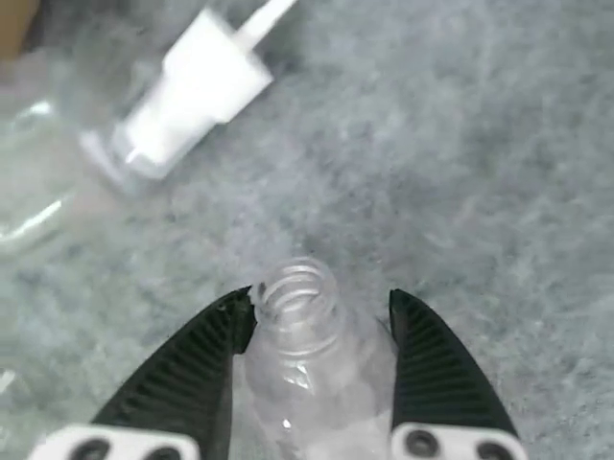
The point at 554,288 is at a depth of 152 mm.
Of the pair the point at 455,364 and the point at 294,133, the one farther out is the point at 294,133.
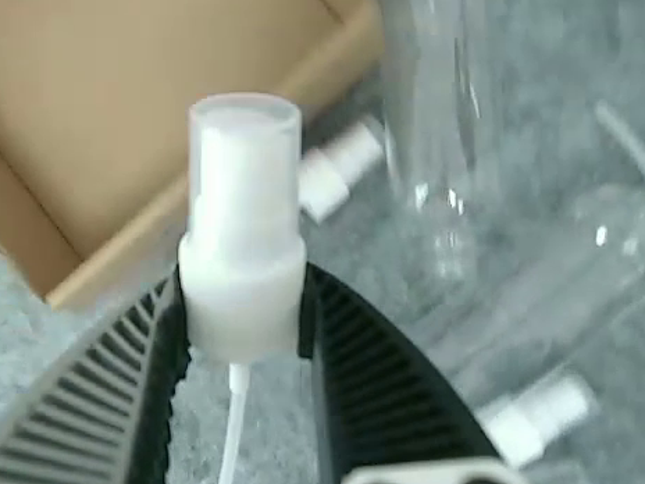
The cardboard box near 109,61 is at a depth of 270 mm.
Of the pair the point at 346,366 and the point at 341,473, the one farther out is the point at 346,366.
